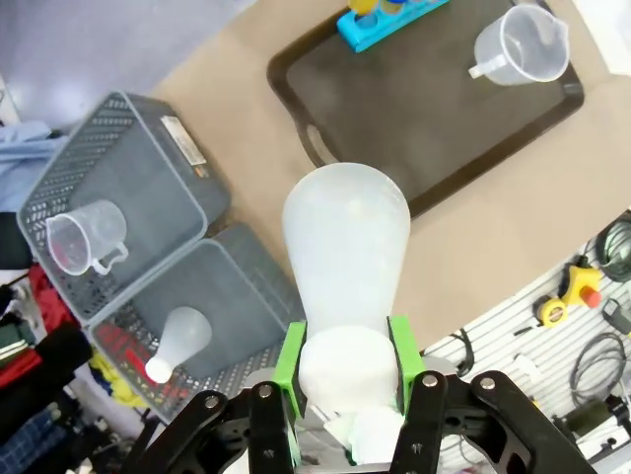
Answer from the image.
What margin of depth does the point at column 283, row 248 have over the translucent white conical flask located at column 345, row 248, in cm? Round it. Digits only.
38
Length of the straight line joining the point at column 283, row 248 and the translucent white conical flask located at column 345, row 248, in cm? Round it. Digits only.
39
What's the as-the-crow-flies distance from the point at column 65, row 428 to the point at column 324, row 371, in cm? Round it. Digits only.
152
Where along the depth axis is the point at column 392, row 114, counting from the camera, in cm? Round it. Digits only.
46
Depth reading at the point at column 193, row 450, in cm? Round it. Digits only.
9
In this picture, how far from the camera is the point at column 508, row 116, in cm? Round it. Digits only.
44
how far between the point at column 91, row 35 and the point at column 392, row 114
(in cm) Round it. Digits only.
167
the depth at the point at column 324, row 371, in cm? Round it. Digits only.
12
